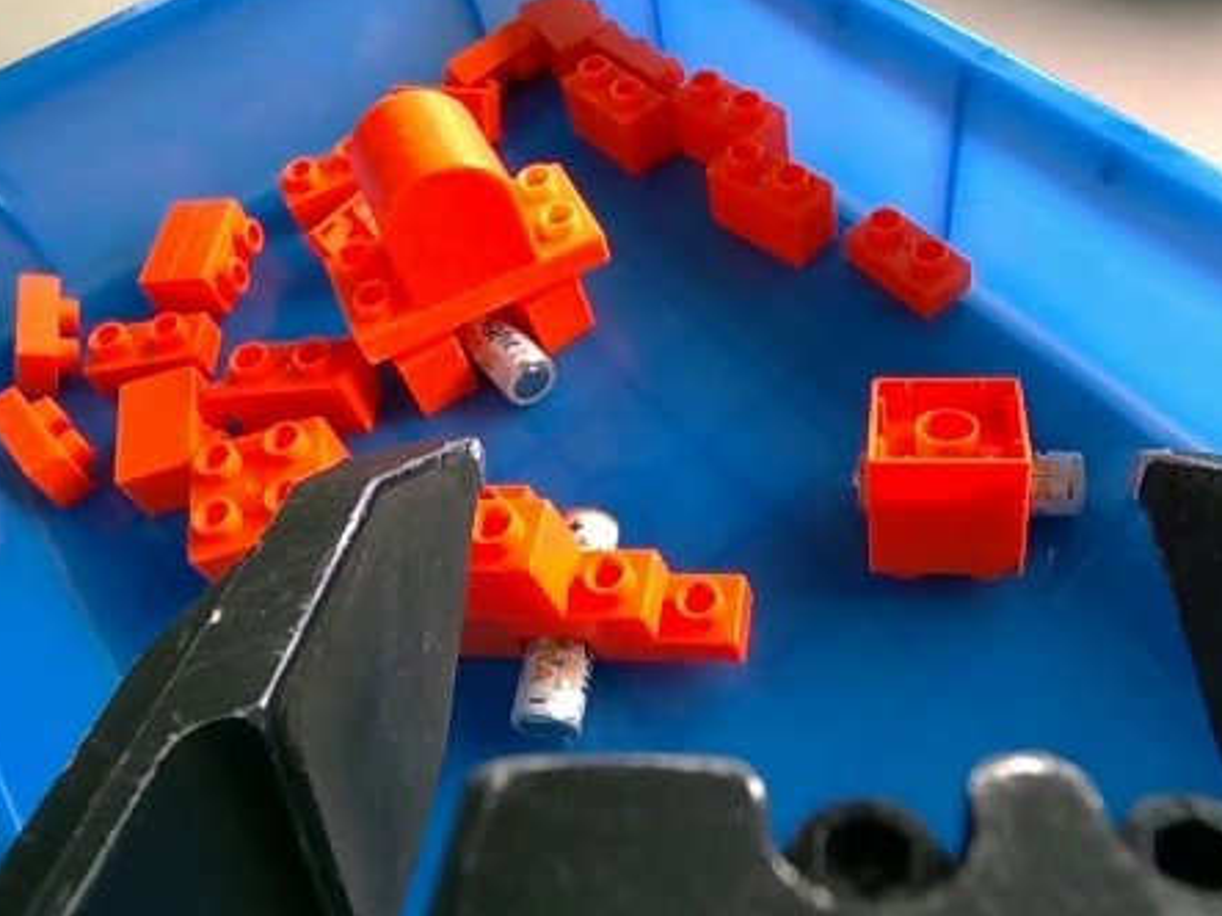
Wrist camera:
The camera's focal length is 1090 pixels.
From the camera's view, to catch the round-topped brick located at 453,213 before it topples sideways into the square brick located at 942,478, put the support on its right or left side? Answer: Right.
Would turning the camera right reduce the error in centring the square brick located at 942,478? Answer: Yes.
